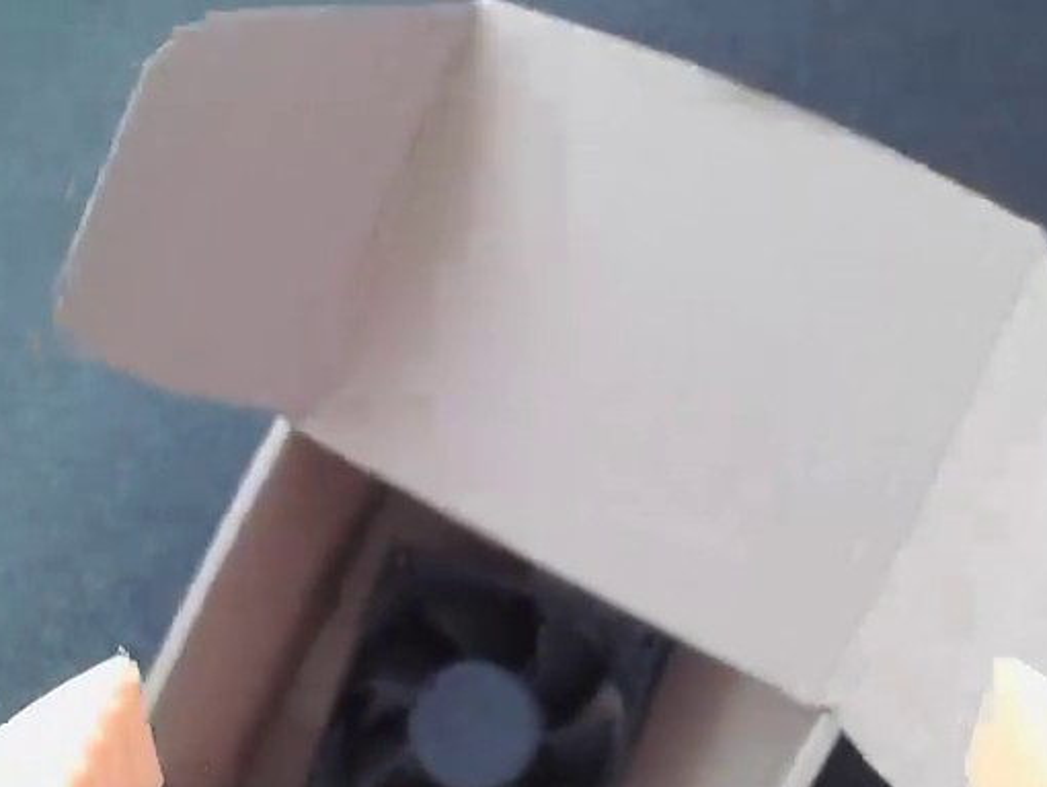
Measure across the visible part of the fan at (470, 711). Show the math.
Real span ≈ 9.1 cm
Opposite edges: (352, 668), (621, 768)
Span in the image = √((621 - 352)² + (768 - 668)²) = 287 px
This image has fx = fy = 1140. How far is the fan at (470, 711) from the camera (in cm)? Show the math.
Distance = focal length × real span / span in the image = 1140 × 9.1 / 287 = 36.1 cm
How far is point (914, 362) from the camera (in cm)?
24.9
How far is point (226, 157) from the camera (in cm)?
23.7
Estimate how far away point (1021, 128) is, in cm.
36.7
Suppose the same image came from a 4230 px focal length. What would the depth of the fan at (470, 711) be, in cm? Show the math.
Distance = focal length × real span / span in the image = 4230 × 9.1 / 287 = 134.1 cm
